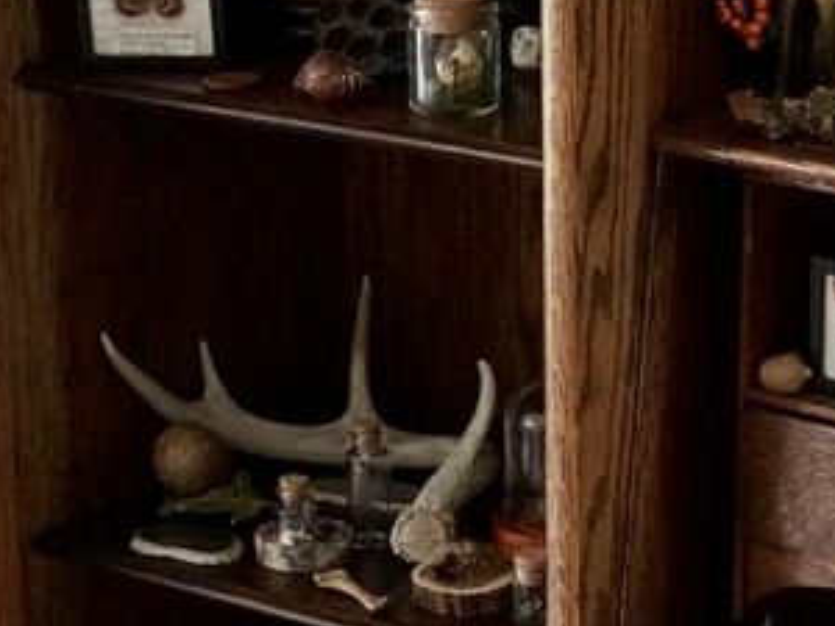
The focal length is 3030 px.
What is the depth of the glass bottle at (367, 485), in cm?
239.6
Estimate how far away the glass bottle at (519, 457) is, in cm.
230.1
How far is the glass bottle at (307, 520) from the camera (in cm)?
234.4
